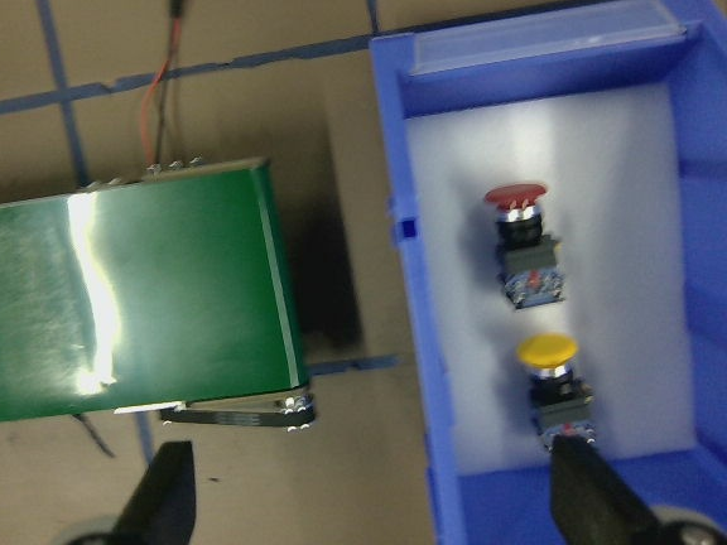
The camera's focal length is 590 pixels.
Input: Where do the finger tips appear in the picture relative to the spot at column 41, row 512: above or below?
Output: Above.
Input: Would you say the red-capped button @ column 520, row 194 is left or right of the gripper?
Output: Right.
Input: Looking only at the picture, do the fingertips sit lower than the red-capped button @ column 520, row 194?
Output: Yes.
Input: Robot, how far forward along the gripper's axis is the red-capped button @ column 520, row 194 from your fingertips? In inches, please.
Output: ~8.5in.
